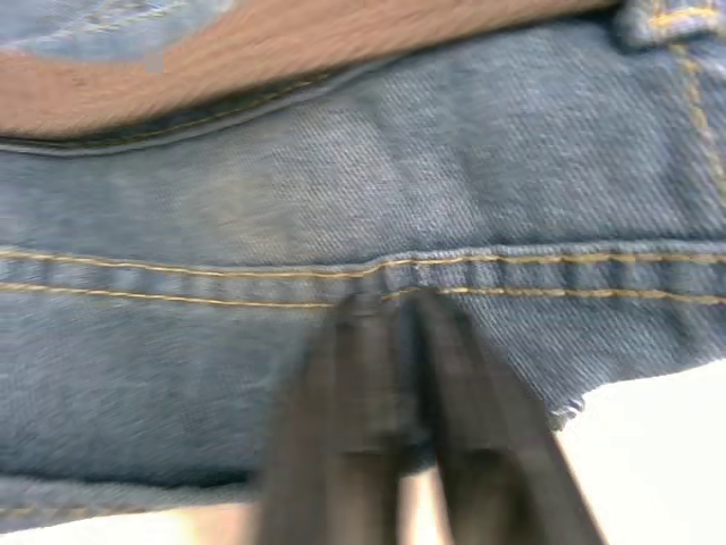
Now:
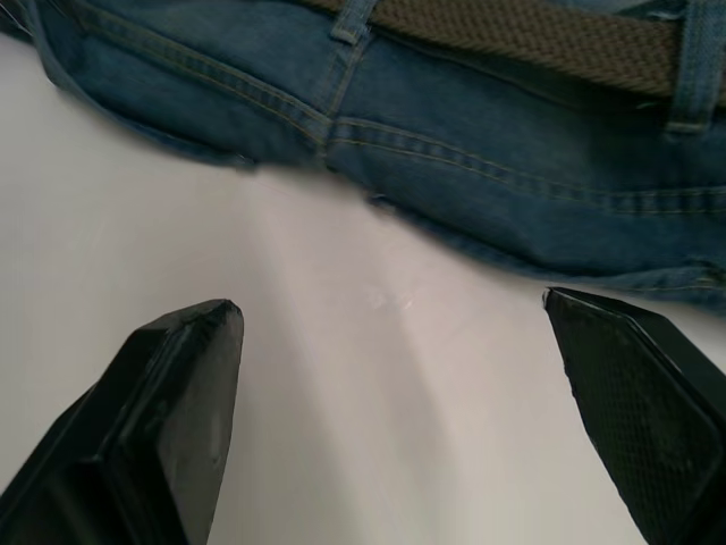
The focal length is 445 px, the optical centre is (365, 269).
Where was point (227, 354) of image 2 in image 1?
on the gripper
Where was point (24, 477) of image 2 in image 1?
on the gripper
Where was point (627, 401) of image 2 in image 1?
on the gripper
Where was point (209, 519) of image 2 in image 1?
on the gripper
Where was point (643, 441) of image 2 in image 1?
on the gripper
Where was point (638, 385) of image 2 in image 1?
on the gripper
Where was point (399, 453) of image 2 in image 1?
out of view
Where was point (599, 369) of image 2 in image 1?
on the gripper
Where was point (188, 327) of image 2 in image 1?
on the gripper
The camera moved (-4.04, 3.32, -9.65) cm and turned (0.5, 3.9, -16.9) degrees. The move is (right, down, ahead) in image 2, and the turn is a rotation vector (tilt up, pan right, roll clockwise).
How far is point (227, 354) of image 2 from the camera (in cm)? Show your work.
In image 1: it moves with the camera, so can't triangulate
Estimated depth ≈ 9.0 cm
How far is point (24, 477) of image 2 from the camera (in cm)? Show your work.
In image 1: it moves with the camera, so can't triangulate
Estimated depth ≈ 5.6 cm
